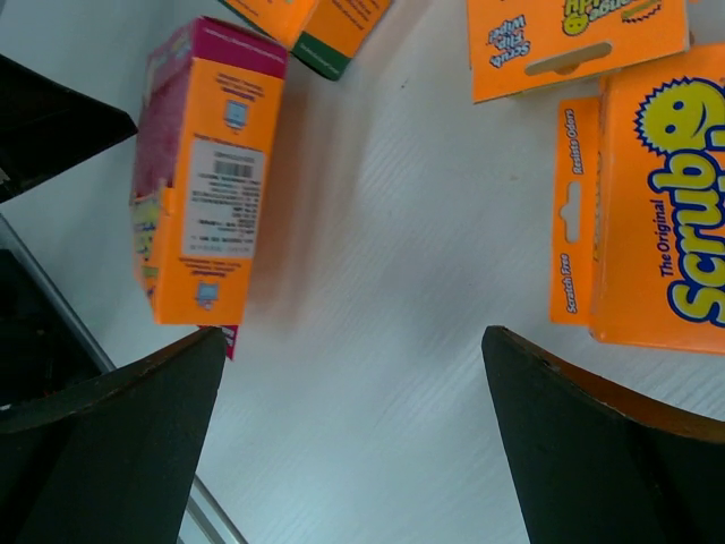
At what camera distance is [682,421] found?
74mm

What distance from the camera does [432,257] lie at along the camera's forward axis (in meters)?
0.222

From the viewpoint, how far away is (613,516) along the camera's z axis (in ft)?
0.247

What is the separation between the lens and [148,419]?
0.320 feet

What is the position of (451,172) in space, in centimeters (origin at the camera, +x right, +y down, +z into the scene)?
(4.4, -5.0, 21.7)

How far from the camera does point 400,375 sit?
0.230 m

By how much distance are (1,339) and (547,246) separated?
1.183 feet

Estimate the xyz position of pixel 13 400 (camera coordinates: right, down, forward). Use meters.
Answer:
(-0.246, 0.088, 0.309)

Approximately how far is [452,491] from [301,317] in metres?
0.120

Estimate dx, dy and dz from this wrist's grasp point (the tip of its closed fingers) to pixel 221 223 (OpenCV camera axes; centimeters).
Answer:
(-6.2, -4.4, 5.6)

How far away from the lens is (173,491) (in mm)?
111

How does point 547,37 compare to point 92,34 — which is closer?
point 547,37

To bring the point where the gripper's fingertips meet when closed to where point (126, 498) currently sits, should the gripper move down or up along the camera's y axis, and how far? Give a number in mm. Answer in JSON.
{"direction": "down", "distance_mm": 25}

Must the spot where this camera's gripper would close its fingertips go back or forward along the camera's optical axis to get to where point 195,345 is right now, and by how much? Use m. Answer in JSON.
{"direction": "back", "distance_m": 0.024}

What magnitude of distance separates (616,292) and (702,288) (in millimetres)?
25

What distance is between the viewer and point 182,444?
0.116 meters

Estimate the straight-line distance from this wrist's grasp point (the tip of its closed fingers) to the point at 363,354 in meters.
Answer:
0.093

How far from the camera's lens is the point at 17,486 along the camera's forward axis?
6.1 centimetres

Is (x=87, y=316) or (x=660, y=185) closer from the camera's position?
(x=660, y=185)

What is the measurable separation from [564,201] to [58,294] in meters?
0.364

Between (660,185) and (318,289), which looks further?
(318,289)

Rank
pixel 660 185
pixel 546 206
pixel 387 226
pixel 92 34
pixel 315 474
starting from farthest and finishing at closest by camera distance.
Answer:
pixel 92 34, pixel 315 474, pixel 387 226, pixel 546 206, pixel 660 185

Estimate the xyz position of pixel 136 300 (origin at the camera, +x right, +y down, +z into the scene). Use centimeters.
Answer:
(-15.8, 1.8, 31.0)

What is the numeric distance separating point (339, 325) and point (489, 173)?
4.36 inches

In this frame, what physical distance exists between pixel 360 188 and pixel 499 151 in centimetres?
7.2

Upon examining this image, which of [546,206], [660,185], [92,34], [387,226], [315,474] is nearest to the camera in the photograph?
[660,185]

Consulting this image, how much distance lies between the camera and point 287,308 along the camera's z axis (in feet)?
0.847
